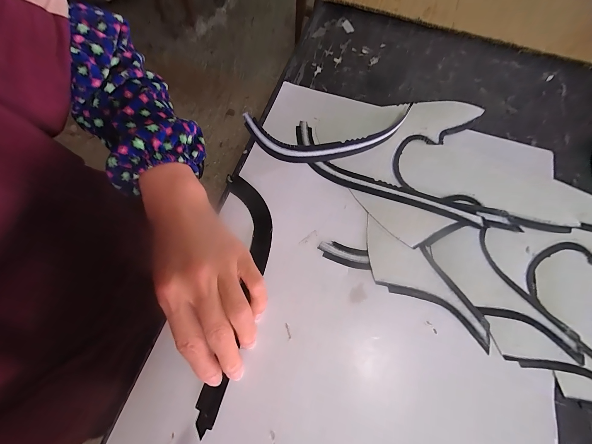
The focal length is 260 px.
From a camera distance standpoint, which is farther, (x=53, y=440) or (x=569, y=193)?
(x=53, y=440)

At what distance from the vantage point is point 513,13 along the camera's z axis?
395 mm

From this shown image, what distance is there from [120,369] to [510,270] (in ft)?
1.421

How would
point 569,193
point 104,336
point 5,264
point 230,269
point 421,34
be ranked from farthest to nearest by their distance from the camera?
point 421,34 > point 104,336 > point 569,193 > point 5,264 > point 230,269

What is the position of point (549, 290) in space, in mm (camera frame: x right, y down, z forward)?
(226, 61, 230)

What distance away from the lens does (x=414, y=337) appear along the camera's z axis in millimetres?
218

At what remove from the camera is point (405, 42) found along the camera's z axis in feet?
1.152

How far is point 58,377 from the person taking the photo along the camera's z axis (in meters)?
0.282

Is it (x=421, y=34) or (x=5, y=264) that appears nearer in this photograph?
(x=5, y=264)

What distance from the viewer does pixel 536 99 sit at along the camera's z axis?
317 millimetres

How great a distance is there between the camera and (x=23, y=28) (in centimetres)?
19.6

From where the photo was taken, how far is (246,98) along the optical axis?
133.3cm

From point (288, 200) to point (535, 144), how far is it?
28.8 centimetres

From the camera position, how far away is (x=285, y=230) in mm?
250

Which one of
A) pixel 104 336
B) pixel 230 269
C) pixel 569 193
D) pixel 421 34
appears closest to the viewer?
pixel 230 269

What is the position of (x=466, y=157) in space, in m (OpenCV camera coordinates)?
(0.182, -0.069, 0.276)

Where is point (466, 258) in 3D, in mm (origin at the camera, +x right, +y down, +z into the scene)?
(156, 34, 237)

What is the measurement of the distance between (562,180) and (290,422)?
35.6 cm

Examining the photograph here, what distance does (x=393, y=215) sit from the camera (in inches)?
9.84

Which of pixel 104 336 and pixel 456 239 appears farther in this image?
pixel 104 336

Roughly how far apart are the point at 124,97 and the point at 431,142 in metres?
0.322

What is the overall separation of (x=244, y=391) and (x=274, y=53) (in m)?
1.666
